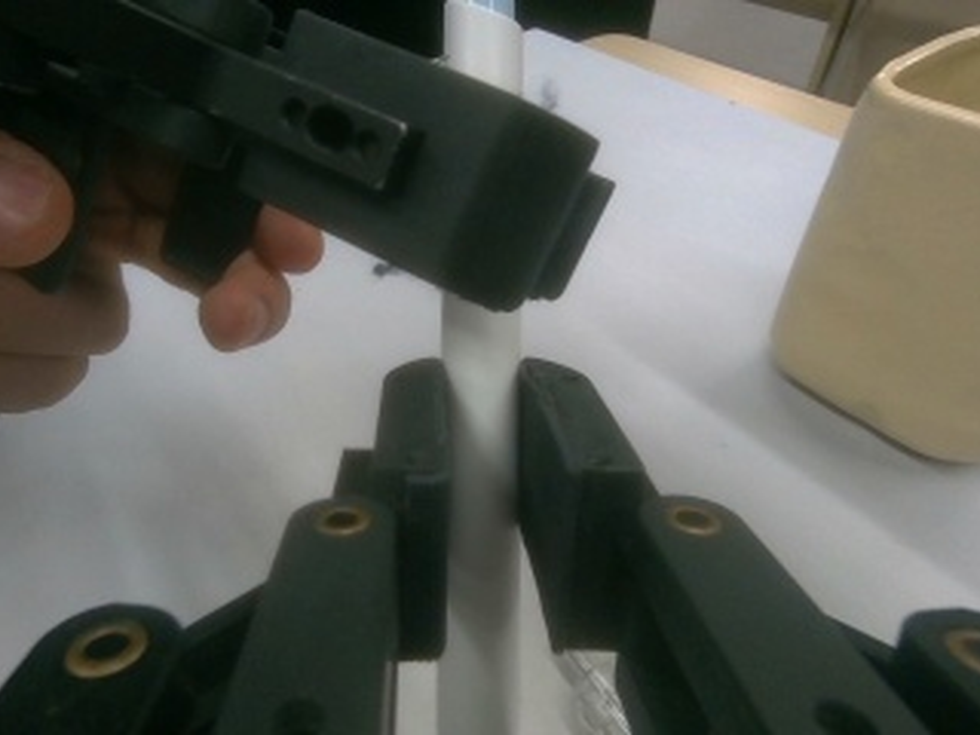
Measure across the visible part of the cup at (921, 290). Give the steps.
Physical span ≈ 12.8 cm
Edges: (921, 47), (921, 451)
Span in the image = 451 - 47 = 404 px
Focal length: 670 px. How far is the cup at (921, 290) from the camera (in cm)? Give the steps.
Depth = focal length * physical span / span in the image = 670 * 12.8 / 404 = 21.2 cm
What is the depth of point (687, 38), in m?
1.540
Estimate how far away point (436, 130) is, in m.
0.074
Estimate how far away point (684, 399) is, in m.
0.256
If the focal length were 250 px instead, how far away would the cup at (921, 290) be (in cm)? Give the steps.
Depth = focal length * physical span / span in the image = 250 * 12.8 / 404 = 7.9 cm
